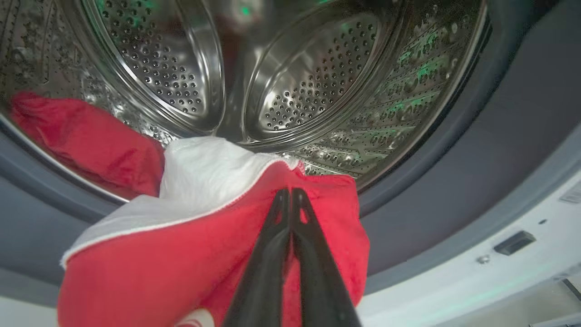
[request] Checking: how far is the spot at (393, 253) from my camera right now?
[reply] 176 mm
